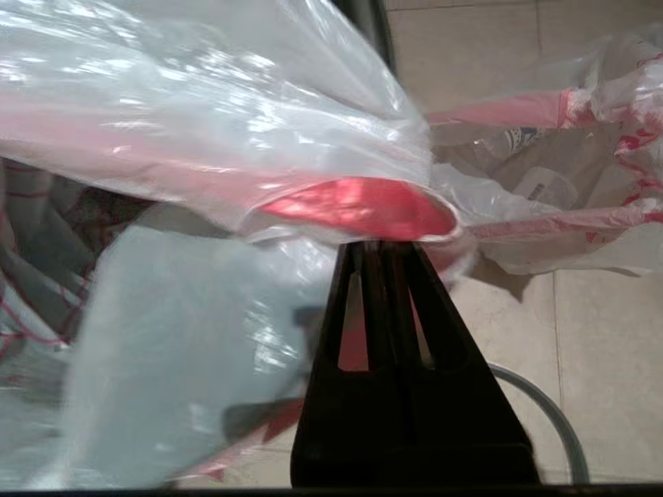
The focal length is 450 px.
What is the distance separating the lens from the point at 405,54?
61.2 centimetres

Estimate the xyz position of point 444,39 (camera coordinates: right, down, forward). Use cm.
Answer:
(15.4, -28.5, 60.4)

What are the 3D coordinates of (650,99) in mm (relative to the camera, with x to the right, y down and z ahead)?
(174, -81, 236)

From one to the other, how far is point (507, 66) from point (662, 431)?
0.472 m

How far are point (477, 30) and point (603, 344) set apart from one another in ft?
1.428

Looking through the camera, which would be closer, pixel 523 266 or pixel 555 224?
pixel 555 224

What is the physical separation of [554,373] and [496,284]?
0.119 metres

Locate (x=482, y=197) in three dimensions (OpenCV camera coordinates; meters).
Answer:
(0.149, -0.050, 0.438)

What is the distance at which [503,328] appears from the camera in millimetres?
520

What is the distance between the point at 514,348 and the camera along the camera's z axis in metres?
0.513

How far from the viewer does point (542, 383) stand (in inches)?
19.68

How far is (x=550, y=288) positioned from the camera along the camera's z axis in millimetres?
522

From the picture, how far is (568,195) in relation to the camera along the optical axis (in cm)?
48.5

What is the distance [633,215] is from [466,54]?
46.3 cm

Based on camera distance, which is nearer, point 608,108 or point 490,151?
point 608,108

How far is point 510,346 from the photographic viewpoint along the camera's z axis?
0.515 meters

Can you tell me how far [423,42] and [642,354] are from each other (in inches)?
18.81

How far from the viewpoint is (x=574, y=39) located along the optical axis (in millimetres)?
571

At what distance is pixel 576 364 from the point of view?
49.9 centimetres

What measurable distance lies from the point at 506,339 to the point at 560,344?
2.39 inches
